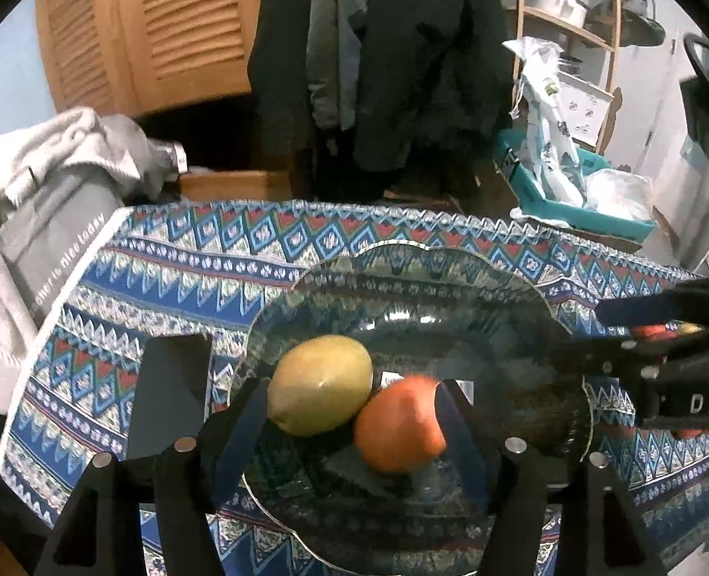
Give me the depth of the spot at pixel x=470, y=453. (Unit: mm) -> Maybe 77 mm.
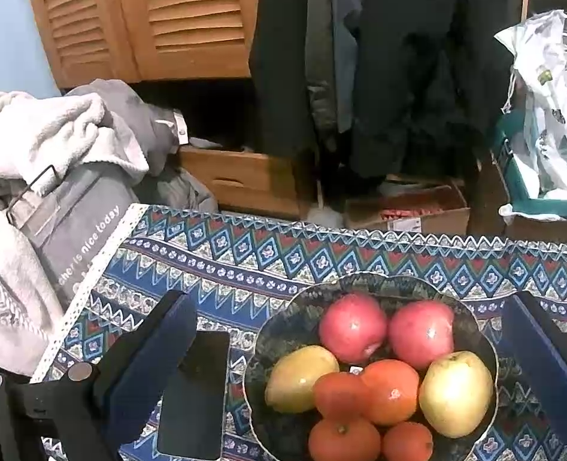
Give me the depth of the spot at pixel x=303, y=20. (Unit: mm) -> Maybe 529 mm.
